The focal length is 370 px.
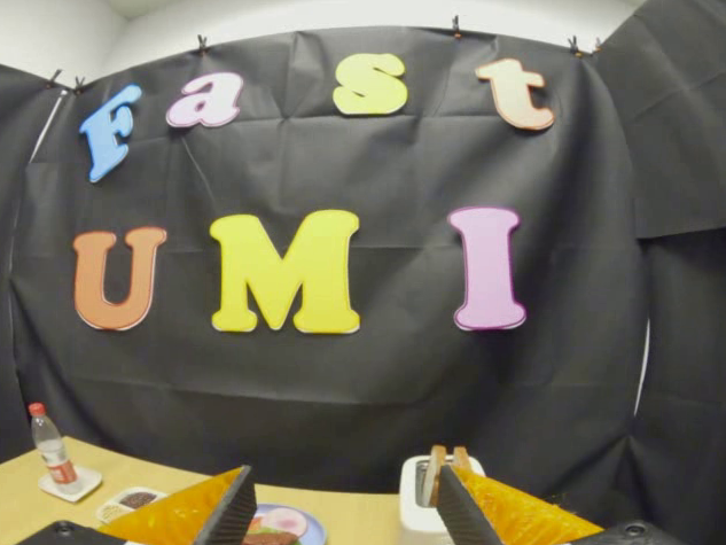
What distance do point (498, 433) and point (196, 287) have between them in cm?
81.2

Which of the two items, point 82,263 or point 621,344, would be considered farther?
point 82,263

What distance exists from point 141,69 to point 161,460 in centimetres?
144.8

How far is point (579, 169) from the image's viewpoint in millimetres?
798

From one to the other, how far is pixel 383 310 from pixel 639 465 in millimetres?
792

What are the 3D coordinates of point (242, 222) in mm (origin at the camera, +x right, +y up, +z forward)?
(-282, 141, 834)

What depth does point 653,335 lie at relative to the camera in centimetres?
67.7

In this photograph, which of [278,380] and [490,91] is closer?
[278,380]

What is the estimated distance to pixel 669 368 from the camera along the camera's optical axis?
597 mm

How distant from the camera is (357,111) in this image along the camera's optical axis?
872 mm

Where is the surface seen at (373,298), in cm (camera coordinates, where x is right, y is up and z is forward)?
(2.2, -6.5, 80.0)

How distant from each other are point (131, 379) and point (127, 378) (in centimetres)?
1.2

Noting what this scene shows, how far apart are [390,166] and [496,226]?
292 mm

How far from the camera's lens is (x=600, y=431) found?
0.69 metres

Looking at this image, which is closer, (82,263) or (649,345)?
(649,345)

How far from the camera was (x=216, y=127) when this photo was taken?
0.87 meters

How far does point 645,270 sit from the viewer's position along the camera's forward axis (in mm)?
728

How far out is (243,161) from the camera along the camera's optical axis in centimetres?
85.4

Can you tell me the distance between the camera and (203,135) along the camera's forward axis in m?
0.87

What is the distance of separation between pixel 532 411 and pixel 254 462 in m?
0.68

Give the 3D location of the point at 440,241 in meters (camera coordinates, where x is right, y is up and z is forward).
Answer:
(0.173, 0.081, 0.813)
